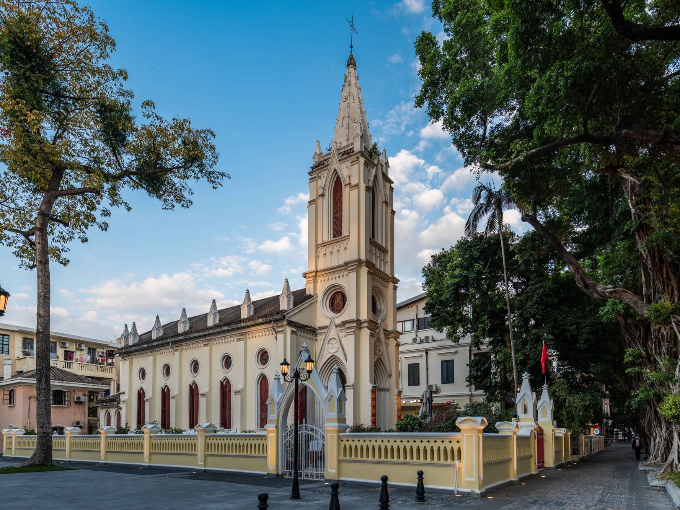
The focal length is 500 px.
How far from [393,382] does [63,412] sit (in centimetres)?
2528

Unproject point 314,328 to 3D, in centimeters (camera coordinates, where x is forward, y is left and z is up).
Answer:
(2842, 145, -419)

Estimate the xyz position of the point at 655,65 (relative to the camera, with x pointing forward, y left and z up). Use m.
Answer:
(14.07, -8.86, 5.31)

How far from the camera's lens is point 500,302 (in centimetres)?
3019

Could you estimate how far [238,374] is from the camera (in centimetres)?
2902

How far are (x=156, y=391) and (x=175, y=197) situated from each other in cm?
1650

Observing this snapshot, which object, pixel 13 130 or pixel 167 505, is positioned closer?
pixel 167 505

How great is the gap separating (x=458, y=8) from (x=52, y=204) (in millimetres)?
17965

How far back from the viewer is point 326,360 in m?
27.7

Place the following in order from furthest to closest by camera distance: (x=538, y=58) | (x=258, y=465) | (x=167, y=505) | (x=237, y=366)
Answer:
1. (x=237, y=366)
2. (x=258, y=465)
3. (x=538, y=58)
4. (x=167, y=505)

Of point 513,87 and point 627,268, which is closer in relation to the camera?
point 513,87

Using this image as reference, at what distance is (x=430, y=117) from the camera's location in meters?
19.2

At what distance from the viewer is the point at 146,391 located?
3516cm

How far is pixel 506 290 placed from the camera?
28469 millimetres

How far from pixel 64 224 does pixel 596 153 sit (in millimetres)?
21495

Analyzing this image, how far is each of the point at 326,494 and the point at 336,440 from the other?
270 centimetres

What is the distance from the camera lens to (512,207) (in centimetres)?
2962

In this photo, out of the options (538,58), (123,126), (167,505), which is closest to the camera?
(167,505)

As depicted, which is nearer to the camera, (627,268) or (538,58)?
(538,58)

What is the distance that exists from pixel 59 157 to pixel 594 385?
94.2 feet

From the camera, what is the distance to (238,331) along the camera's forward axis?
29.5 meters

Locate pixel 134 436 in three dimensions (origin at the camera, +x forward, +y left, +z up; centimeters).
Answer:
(2195, 898, -795)

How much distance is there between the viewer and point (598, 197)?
24.3m
